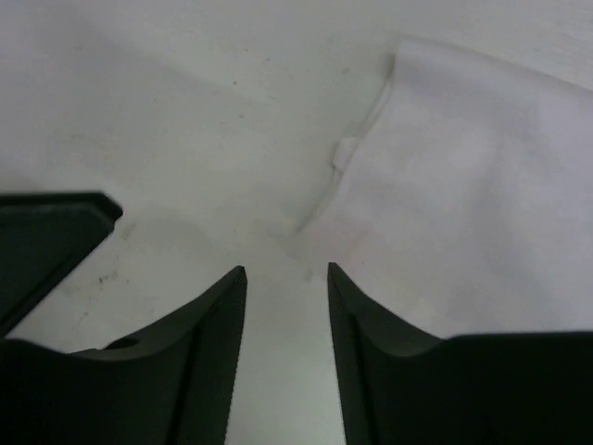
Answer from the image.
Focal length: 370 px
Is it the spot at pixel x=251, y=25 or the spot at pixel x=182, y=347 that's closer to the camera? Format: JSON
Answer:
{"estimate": "spot at pixel x=182, y=347"}
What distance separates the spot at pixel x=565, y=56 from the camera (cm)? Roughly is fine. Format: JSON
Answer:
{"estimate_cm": 20}
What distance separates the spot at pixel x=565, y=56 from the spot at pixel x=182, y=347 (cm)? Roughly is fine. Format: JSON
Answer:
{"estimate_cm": 24}
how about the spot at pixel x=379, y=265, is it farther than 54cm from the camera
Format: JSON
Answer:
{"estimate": false}
